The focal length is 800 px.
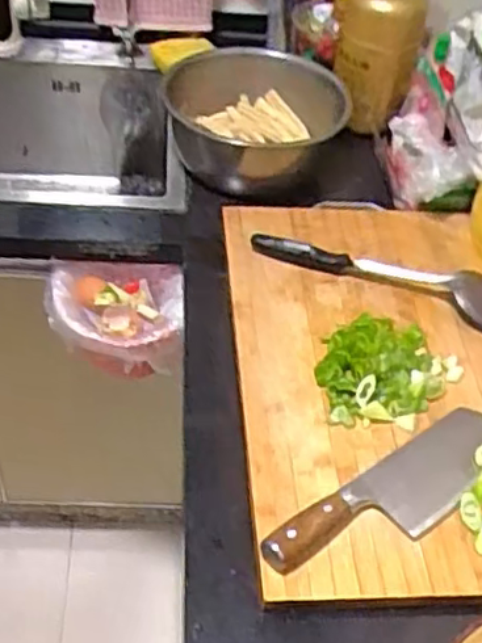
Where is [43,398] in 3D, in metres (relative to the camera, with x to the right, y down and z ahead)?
(-0.331, 0.130, 1.335)

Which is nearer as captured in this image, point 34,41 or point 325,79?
point 325,79

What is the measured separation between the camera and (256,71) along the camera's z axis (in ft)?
3.611

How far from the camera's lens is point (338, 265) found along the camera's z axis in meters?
0.938

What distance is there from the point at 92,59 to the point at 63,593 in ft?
2.938

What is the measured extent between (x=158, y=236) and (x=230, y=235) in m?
0.104

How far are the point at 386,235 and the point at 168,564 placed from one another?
73.6cm

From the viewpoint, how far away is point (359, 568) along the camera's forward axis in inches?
26.18

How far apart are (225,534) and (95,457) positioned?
0.723 m

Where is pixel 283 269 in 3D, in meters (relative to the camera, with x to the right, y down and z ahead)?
(0.048, -0.057, 0.943)

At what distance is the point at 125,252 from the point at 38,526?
70.7 centimetres

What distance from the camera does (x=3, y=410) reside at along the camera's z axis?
135.5 cm

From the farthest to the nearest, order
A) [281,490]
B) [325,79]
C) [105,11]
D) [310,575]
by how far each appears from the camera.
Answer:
[105,11]
[325,79]
[281,490]
[310,575]

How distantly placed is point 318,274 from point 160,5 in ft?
1.706

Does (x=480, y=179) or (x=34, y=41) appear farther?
(x=34, y=41)

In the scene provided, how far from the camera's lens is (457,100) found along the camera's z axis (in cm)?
101.6

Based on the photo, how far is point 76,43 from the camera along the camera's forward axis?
4.339 ft

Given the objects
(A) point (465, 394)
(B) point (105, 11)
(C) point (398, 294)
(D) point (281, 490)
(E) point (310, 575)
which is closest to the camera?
(E) point (310, 575)

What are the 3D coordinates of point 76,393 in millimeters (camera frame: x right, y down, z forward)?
(-273, 120, 1322)

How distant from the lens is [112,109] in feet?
4.031

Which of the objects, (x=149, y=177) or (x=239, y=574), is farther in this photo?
(x=149, y=177)

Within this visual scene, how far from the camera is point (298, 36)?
1205mm

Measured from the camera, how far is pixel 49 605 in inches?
54.31
